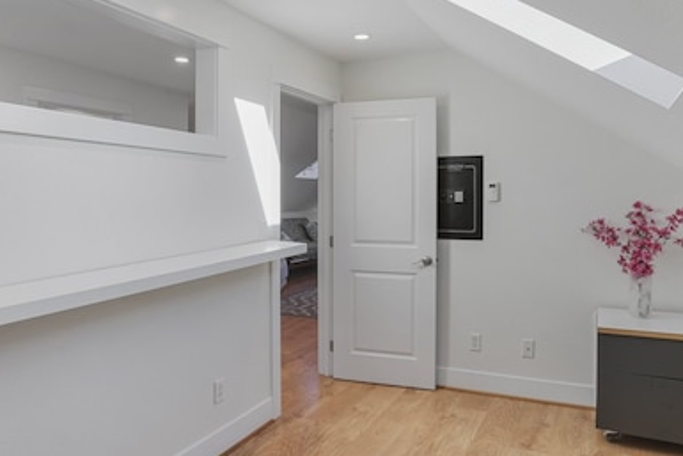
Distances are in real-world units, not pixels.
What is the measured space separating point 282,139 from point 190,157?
454cm

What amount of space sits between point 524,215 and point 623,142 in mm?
751

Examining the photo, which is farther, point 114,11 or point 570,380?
point 570,380

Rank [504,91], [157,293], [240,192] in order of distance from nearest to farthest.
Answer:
1. [157,293]
2. [240,192]
3. [504,91]

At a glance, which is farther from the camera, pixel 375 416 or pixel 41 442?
pixel 375 416

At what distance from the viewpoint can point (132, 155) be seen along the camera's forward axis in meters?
2.21

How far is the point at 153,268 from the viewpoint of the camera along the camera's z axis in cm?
212

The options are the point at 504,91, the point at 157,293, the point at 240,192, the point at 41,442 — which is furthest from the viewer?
the point at 504,91

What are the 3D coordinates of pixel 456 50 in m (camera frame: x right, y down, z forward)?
(0.80, -1.25, 3.46)

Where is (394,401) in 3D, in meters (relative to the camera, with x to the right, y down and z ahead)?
(0.35, 1.12, 3.51)

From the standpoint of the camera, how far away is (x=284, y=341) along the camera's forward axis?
4.88 m

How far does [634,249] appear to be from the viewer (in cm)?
297

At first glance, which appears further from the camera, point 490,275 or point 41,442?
point 490,275

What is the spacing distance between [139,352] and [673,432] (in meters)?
2.63

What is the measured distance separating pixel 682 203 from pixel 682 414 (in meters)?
1.16

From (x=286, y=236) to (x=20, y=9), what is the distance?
529cm

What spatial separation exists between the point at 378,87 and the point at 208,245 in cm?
190

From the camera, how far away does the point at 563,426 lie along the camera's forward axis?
10.3 feet

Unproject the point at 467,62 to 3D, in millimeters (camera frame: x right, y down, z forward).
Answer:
(885, -1168, 3497)

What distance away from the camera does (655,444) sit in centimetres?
287

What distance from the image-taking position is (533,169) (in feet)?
11.1

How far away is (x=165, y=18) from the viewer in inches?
89.6

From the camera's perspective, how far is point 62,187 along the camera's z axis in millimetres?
1925
